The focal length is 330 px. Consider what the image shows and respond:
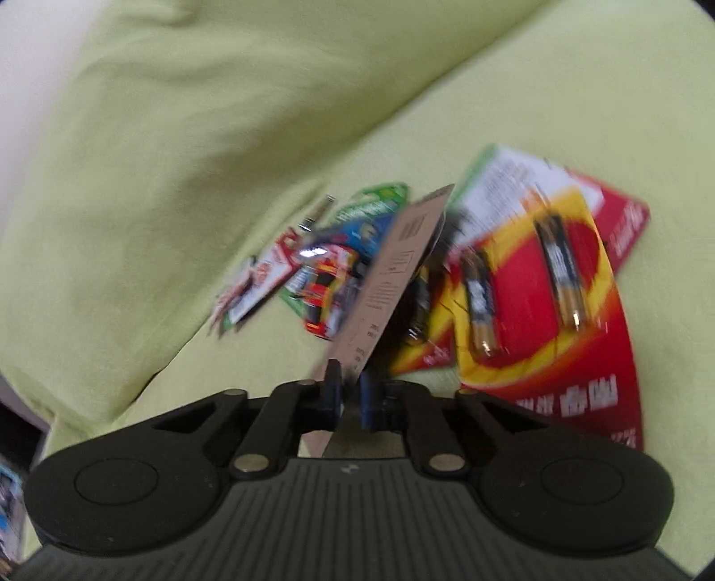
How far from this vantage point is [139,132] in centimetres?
28.8

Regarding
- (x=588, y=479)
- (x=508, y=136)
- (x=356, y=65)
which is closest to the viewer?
(x=588, y=479)

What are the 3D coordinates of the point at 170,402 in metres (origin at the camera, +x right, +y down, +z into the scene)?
(-0.232, 0.147, 0.364)

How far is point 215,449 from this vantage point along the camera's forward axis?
0.06 m

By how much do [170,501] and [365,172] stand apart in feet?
1.08

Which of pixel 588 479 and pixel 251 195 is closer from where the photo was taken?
pixel 588 479

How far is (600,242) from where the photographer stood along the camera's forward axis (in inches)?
4.28

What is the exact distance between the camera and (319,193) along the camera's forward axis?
1.220ft

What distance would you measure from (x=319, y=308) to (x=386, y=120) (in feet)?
0.85

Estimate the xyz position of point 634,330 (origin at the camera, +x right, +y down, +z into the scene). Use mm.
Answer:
(102, 16, 88)

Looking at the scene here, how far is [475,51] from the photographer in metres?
0.29

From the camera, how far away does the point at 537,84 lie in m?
0.20

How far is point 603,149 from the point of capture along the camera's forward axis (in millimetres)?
131

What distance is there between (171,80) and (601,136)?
0.38 m

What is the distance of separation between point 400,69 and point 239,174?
20.4cm

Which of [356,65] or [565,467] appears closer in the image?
[565,467]

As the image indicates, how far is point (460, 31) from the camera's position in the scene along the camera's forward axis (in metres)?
0.26
